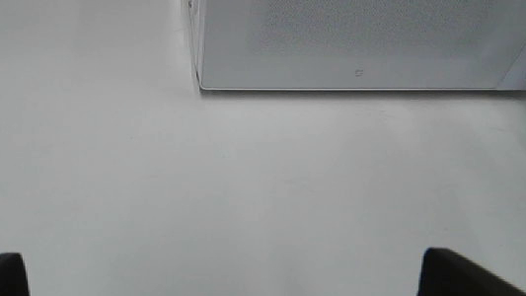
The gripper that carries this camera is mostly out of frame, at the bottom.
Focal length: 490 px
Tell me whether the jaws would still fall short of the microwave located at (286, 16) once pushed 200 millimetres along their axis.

yes

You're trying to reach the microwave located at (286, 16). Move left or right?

I'm going with right.

